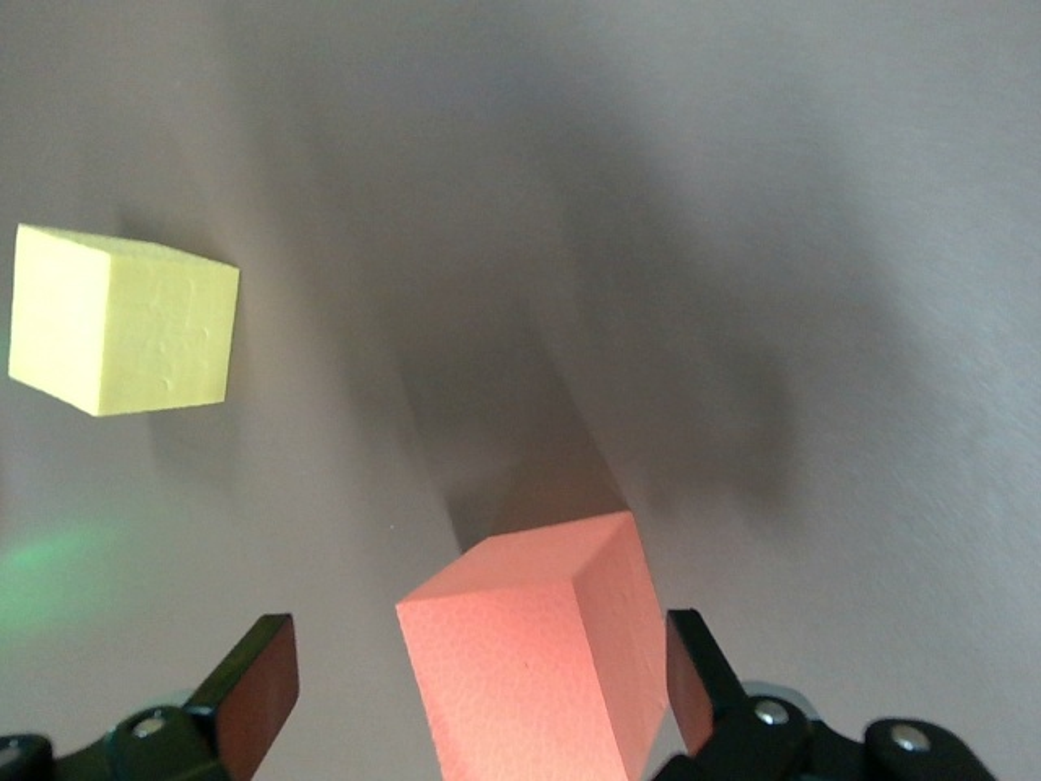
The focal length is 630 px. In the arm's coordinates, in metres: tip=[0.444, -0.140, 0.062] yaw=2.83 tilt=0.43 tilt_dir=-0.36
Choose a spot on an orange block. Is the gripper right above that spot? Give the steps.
Orange block: pixel (540, 667)
Spot straight below the gripper: (498, 608)
Offset right in the image ≈ 0.011 m
Offset up in the image ≈ -0.015 m
Image right, in the arm's axes = (cos(yaw), sin(yaw)) = (cos(2.83), sin(2.83)) = (-0.952, 0.307)
Image up, in the arm's axes = (-sin(yaw), cos(yaw)) = (-0.307, -0.952)
Move = offset right × image right + offset up × image up = 0.011 × (-0.952, 0.307) + (-0.015) × (-0.307, -0.952) = (-0.006, 0.018) m
New position = tip + move = (0.444, -0.140) + (-0.006, 0.018) = (0.438, -0.122) m
Distance to move = √((-0.006)² + 0.018²) = 0.019 m
Lined up (within 0.02 m)? 0.019 < 0.02, so yes
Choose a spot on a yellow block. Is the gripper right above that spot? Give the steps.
Yellow block: pixel (124, 319)
Spot straight below the gripper: (498, 608)
Offset right in the image ≈ -0.166 m
Offset up in the image ≈ 0.083 m
Image right, in the arm's axes = (cos(yaw), sin(yaw)) = (cos(2.83), sin(2.83)) = (-0.952, 0.307)
Image up, in the arm's axes = (-sin(yaw), cos(yaw)) = (-0.307, -0.952)
Move = offset right × image right + offset up × image up = -0.166 × (-0.952, 0.307) + 0.083 × (-0.307, -0.952) = (0.133, -0.130) m
New position = tip + move = (0.444, -0.140) + (0.133, -0.130) = (0.577, -0.270) m
Distance to move = √(0.133² + (-0.130)²) = 0.186 m
Lined up (within 0.02 m)? 0.186 ≥ 0.02, so no
